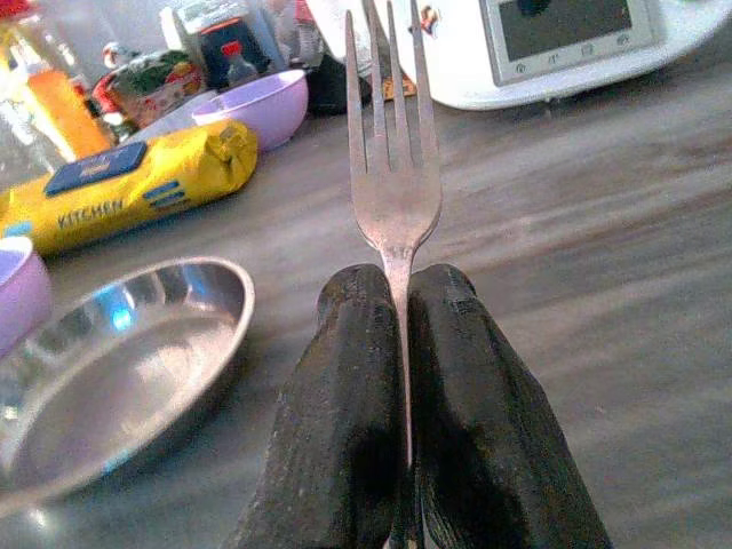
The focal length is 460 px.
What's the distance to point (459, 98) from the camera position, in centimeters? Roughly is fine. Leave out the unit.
37
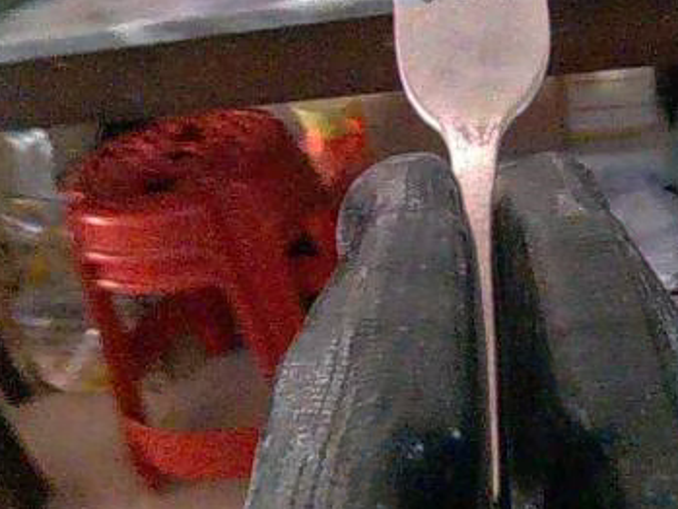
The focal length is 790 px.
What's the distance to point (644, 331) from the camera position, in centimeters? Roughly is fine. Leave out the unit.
6
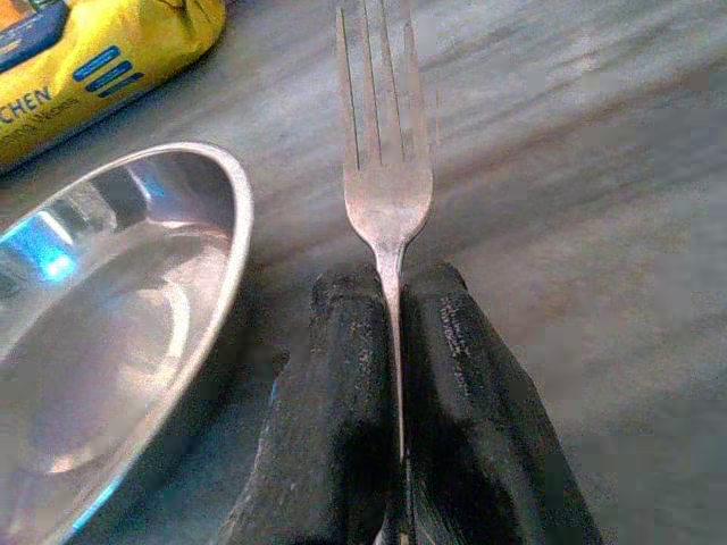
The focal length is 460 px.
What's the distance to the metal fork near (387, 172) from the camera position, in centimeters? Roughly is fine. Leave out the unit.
13
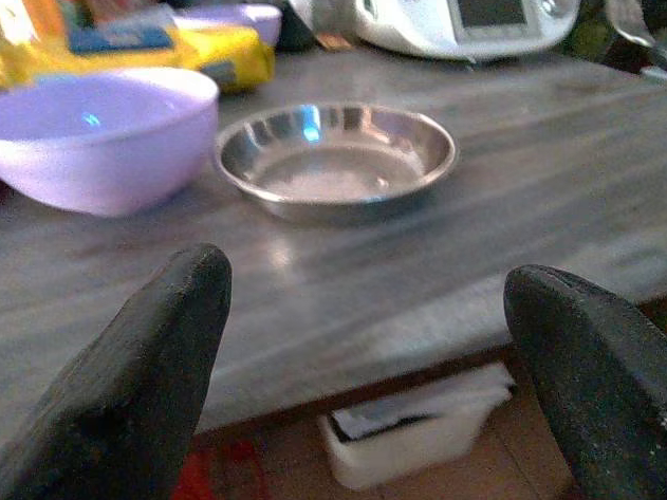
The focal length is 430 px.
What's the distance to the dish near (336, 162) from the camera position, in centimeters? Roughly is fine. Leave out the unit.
31
